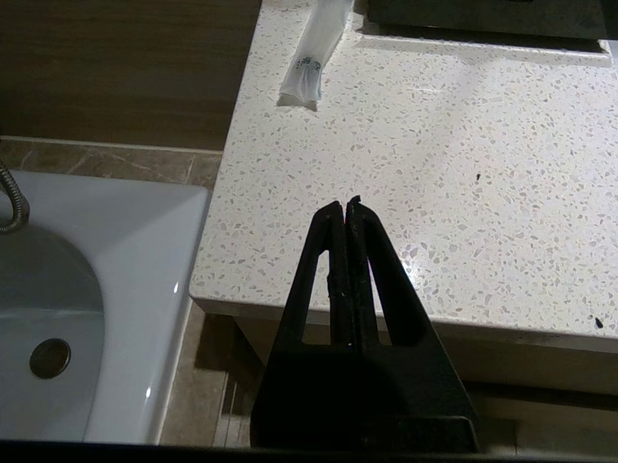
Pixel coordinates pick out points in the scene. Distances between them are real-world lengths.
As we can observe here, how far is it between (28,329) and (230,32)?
2.669ft

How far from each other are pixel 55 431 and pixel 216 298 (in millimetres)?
761

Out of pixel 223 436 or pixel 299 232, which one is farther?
pixel 223 436

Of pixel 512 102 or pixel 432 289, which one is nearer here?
pixel 432 289

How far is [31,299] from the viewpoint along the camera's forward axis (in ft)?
2.795

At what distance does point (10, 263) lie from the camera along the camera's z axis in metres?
0.707

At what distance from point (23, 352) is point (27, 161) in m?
0.468

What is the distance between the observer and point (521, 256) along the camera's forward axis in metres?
0.275

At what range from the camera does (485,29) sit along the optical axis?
1.180 ft

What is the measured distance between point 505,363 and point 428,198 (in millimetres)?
144

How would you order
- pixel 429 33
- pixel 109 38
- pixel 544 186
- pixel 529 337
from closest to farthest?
pixel 529 337 → pixel 544 186 → pixel 429 33 → pixel 109 38

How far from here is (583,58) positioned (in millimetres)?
361

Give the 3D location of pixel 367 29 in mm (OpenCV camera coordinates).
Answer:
(54, -185, 381)

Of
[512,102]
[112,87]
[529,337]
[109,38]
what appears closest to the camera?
[529,337]

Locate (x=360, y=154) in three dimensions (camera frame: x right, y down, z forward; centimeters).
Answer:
(3.8, -5.8, 31.6)

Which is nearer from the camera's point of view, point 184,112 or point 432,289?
point 432,289

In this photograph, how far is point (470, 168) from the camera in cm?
30.8

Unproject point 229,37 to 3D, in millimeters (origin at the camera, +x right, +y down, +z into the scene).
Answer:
(-87, -212, 457)

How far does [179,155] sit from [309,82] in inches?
14.81

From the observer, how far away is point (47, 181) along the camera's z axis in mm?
590

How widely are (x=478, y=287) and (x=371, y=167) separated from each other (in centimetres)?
11.3

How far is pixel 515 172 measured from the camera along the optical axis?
306 millimetres

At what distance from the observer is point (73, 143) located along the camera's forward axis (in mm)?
657
